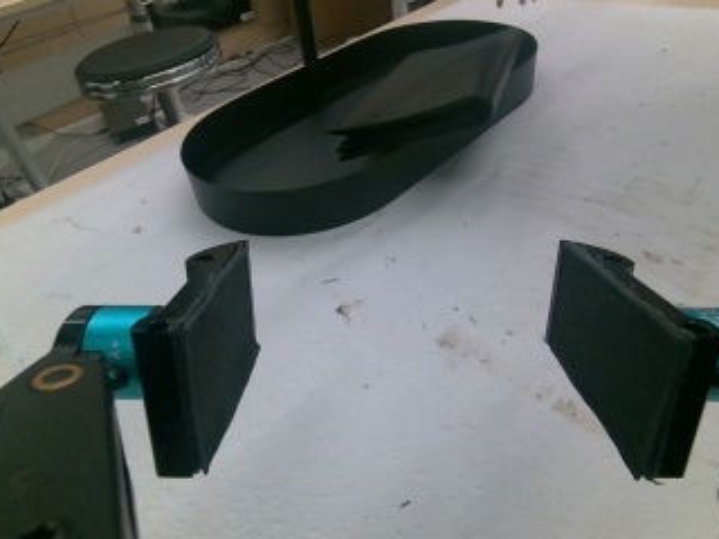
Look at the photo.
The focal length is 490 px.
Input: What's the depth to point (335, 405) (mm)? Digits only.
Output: 190
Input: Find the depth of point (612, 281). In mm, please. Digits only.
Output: 87
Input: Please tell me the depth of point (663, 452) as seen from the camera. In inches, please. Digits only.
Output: 2.9
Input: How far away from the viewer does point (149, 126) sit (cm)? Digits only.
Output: 204.2
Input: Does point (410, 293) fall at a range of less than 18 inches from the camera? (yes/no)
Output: yes
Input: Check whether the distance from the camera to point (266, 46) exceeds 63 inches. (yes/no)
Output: yes
